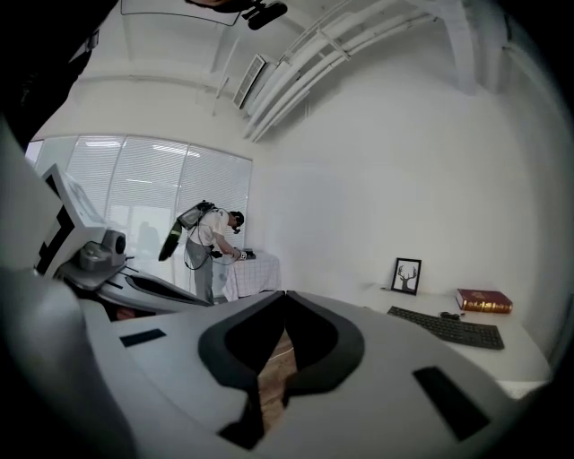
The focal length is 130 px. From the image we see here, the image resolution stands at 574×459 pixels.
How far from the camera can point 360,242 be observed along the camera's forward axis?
0.926 m

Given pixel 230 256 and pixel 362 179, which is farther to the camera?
pixel 230 256

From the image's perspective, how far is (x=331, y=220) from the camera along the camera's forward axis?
117.5 cm

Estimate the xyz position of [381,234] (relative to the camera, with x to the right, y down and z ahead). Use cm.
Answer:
(63.1, 4.9, 80.4)

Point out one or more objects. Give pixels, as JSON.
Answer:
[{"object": "keyboard", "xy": [447, 326]}]

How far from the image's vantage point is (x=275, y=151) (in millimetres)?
2222

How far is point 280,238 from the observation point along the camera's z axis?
6.127ft

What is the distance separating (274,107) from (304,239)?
72.12 inches

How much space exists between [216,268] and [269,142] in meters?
2.556

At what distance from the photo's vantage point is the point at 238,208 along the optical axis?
2240mm

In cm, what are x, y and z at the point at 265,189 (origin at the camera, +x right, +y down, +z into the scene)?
(-42.4, -70.1, 244.6)

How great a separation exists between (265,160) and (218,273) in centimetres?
218.1

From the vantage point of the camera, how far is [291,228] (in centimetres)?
165.3

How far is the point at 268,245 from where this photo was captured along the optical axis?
2.135 metres

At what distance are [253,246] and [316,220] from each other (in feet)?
4.564

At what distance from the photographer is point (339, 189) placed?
1118mm

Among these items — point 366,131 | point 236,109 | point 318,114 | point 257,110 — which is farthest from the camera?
point 236,109

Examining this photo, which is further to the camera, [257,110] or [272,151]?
[272,151]
